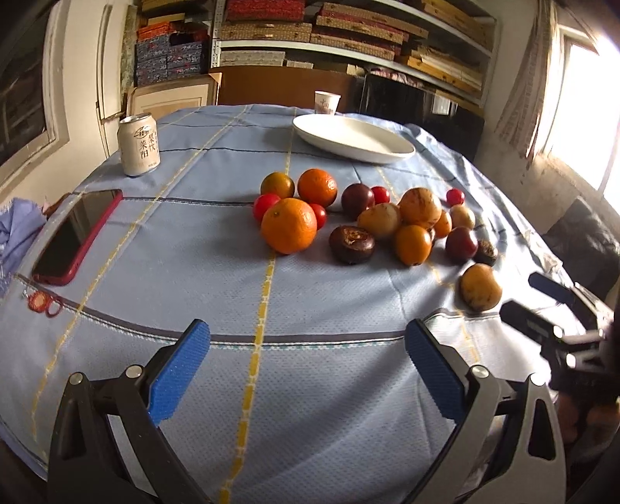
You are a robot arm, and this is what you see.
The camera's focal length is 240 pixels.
<question>How far from the camera would you say the brown fruit @ 421,207 is?</question>
<answer>20.5 centimeters</answer>
<question>Ignore everything else; how wide is the orange @ 289,225?</question>
<answer>4.6 centimeters</answer>
<question>how far is it the brown fruit @ 421,207 to the white plate @ 347,137</question>
<answer>36.0 centimeters</answer>
